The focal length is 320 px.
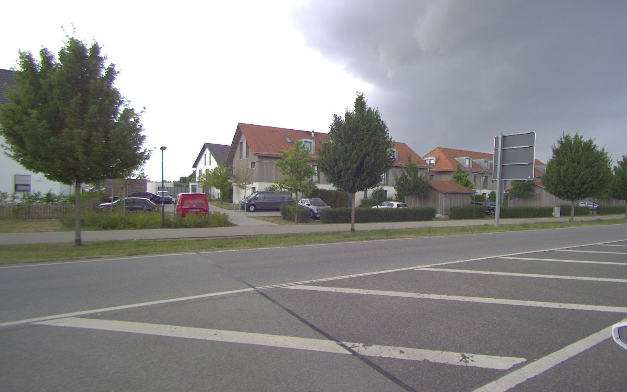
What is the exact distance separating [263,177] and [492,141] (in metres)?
23.5

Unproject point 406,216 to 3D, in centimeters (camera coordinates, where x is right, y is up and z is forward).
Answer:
(752, -144, 2676)

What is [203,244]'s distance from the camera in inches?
402

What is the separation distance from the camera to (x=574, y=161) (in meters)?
27.7

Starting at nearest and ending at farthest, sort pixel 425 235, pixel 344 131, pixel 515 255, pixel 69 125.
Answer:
1. pixel 515 255
2. pixel 69 125
3. pixel 425 235
4. pixel 344 131

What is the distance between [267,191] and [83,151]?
71.9 feet

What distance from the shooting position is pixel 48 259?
701cm

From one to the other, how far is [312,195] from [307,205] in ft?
41.4

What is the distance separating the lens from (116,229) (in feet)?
49.1

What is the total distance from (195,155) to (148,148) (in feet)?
177

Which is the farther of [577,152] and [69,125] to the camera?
[577,152]

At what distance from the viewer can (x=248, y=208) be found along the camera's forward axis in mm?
30637

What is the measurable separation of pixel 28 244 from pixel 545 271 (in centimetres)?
1513

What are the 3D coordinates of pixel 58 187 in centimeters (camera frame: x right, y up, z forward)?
(-1774, 75, 2213)

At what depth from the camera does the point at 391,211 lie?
2583 cm

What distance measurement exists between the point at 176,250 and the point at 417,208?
22.4 m

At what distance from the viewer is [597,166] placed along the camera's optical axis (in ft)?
86.4

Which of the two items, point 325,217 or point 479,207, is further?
point 479,207

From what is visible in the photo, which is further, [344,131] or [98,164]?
[344,131]

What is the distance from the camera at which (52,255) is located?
7.50m

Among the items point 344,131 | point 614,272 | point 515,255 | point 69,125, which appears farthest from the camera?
point 344,131

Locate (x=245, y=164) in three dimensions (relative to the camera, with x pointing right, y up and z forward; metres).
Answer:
(-8.87, 4.09, 40.22)

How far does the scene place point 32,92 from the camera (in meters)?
10.2
